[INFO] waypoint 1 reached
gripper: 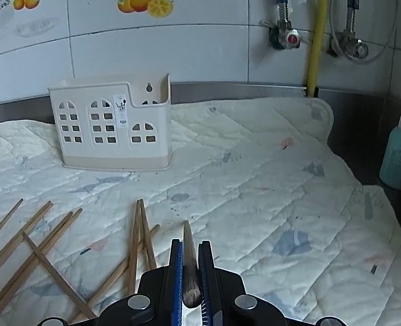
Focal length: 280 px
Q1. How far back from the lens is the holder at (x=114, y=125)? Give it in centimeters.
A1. Close to 40.0 cm.

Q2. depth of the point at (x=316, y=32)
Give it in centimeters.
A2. The camera is 43.8 cm from the point at (x=316, y=32).

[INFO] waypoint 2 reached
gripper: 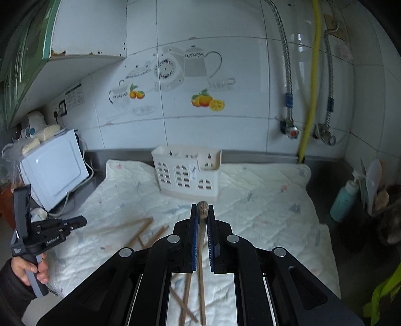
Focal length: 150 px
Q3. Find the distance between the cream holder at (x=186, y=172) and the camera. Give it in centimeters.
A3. Depth: 40.9 cm.

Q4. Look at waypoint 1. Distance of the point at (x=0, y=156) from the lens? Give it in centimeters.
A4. Approximately 48.1 cm.

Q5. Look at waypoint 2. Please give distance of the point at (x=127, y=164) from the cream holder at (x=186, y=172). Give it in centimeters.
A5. It comes to 29.3 cm.

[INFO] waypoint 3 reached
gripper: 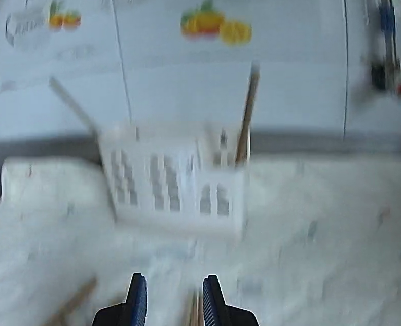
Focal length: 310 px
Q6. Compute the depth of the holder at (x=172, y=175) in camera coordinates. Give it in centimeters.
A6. I'd say 37.4 cm.

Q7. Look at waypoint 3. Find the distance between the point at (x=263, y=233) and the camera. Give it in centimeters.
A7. I'd estimate 40.6 cm.

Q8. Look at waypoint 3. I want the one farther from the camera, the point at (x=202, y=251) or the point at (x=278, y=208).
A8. My answer is the point at (x=278, y=208).

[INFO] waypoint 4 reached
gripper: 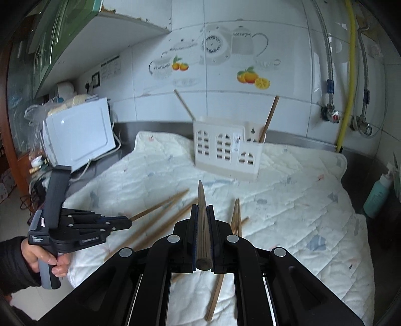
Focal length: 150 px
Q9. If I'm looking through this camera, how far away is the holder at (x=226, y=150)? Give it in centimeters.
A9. Maybe 38.8 cm.

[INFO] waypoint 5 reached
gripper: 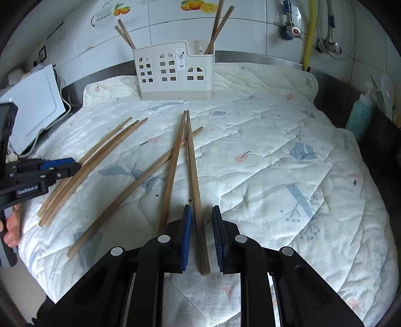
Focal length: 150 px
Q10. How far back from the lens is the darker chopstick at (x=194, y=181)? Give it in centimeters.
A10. Somewhere near 14.7 cm.

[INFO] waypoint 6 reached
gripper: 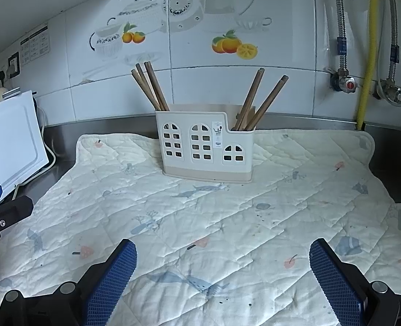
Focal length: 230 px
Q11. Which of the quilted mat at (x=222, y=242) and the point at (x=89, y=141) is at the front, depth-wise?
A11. It's the quilted mat at (x=222, y=242).

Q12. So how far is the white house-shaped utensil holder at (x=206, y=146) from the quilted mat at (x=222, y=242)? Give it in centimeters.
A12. Around 19.0 cm, point to point.

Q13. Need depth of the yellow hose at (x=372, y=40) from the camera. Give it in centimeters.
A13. It's roughly 32.1 cm from the lens.

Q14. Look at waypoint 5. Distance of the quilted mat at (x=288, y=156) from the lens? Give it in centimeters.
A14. Depth: 17.4 cm.

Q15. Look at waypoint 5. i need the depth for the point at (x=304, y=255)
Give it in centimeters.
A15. 9.0 cm, roughly.

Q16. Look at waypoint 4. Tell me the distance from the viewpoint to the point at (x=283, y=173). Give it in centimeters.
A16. It's 41.5 cm away.

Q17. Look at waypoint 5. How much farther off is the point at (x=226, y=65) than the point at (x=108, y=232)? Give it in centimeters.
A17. by 21.6 cm

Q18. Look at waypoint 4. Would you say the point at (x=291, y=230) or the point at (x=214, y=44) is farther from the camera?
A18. Looks like the point at (x=214, y=44).

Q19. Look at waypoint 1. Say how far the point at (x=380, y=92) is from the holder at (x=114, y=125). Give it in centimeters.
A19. Best guess: 53.4 cm.

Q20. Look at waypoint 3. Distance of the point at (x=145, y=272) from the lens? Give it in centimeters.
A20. Depth: 35.2 cm.

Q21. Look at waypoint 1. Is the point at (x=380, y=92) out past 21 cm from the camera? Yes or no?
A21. Yes.

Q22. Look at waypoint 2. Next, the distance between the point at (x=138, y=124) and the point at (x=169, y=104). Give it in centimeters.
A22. My estimate is 14.4 cm.

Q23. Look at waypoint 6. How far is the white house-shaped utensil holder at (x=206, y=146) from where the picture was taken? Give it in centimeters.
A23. Depth: 42.5 cm.

